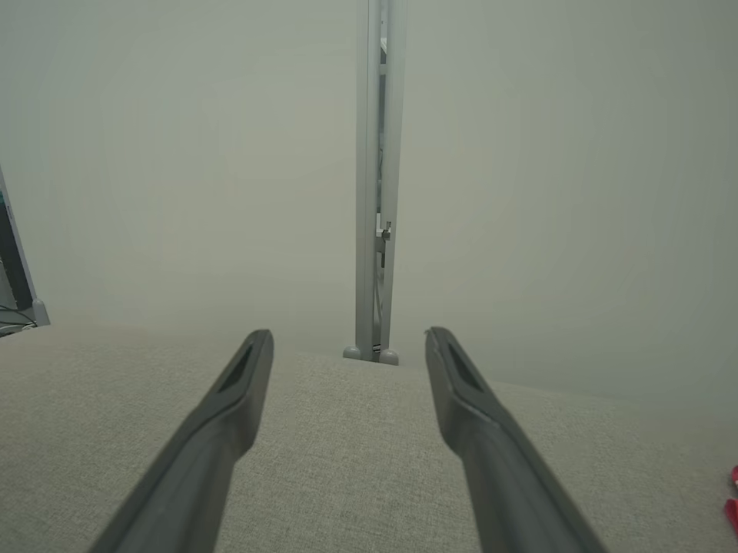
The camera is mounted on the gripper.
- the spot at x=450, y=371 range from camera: 87 millimeters.
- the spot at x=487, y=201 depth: 632 millimeters.
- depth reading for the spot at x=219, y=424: 72 millimeters.
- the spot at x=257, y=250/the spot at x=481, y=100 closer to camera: The spot at x=481, y=100.
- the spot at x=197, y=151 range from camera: 726 millimeters.
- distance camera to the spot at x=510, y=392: 428 millimeters.
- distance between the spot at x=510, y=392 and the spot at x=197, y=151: 691 millimeters.
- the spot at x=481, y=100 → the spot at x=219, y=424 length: 633 millimeters.
